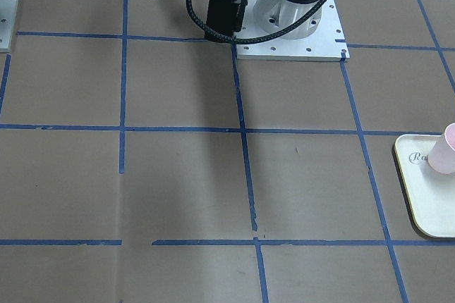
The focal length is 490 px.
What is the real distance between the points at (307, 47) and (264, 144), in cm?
27.6
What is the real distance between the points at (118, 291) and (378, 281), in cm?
44.4
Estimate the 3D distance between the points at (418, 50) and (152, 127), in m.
0.637
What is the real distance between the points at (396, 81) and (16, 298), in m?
0.884
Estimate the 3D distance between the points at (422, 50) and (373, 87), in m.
0.172
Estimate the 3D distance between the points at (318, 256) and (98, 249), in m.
0.385
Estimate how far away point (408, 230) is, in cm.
88.7
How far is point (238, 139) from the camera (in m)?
0.971
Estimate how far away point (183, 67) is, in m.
1.051
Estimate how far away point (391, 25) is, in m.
1.151
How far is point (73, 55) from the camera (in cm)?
105.1
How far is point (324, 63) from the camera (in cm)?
108.3
